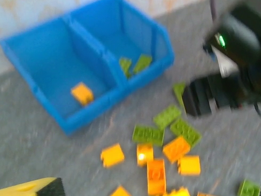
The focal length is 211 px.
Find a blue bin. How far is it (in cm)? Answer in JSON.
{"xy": [87, 117], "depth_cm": 43.9}
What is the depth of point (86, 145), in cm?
44.6
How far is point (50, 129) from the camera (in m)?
0.461
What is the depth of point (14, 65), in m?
0.413
